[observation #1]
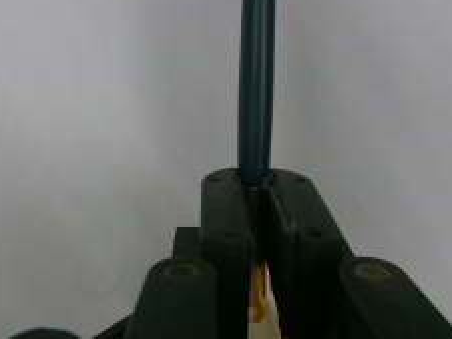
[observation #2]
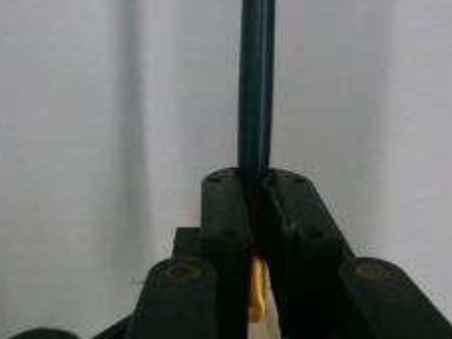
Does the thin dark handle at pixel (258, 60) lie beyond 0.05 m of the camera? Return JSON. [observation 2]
{"result": true}
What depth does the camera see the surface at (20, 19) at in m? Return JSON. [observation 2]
{"result_m": 0.136}
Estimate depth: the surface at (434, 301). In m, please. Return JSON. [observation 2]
{"result_m": 0.203}
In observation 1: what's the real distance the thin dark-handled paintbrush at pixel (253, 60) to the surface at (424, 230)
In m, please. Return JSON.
{"result_m": 0.114}
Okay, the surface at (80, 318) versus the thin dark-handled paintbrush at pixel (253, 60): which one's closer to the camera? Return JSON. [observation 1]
{"result": "thin dark-handled paintbrush at pixel (253, 60)"}
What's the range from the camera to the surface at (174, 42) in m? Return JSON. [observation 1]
{"result_m": 0.134}
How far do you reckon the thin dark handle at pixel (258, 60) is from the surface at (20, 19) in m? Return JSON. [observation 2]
{"result_m": 0.092}
